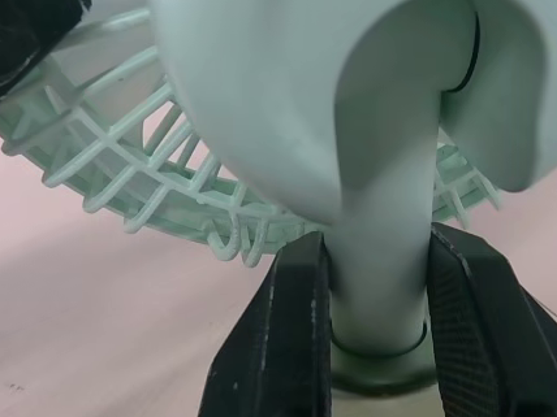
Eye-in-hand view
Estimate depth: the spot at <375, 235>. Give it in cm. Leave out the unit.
7.8
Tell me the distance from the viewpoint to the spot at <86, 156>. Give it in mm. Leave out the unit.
94
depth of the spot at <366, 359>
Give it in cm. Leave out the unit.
9.5
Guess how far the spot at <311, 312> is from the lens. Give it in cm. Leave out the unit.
6.6
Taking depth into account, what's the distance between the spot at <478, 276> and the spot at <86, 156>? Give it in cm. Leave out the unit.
6.9
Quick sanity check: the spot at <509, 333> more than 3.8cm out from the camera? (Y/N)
Y
